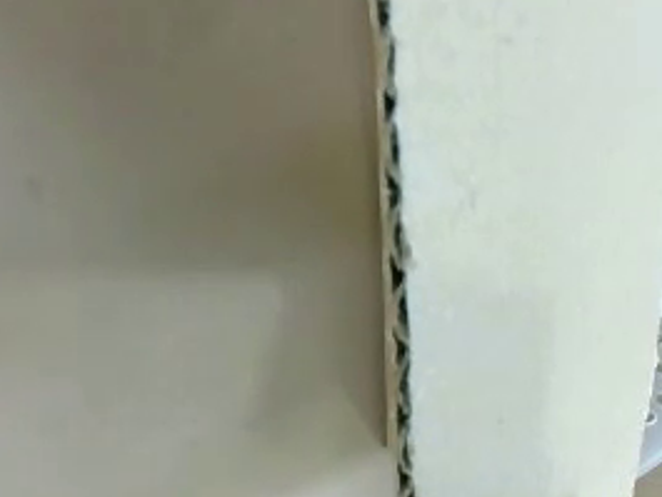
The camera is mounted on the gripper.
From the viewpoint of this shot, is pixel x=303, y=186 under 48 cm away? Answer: yes
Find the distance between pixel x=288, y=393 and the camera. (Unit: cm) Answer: 27.9 cm from the camera.
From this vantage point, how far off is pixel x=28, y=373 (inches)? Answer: 8.8 in, roughly.
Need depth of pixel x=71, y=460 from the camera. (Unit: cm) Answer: It's about 24.0 cm away.
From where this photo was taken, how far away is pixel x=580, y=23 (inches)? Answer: Estimated at 4.2 in.
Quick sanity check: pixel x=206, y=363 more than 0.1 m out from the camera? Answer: yes
